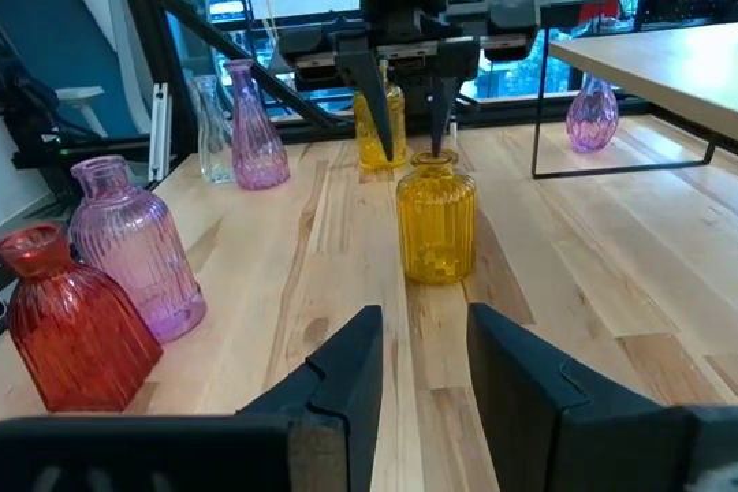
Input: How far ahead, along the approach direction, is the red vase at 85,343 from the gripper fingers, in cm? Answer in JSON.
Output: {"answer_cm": 12.2}
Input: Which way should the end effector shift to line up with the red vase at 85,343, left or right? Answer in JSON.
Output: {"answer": "left"}
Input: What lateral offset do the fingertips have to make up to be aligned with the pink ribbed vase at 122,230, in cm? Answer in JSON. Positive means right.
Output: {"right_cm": -17.8}
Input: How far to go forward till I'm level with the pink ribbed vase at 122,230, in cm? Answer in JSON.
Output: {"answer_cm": 17.1}
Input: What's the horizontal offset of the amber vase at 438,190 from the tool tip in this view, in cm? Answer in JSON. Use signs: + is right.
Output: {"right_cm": 2.7}
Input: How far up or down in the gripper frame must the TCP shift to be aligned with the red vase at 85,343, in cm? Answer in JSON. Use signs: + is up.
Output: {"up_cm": -8.5}
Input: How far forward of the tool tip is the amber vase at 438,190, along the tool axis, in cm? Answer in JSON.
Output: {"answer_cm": 21.5}
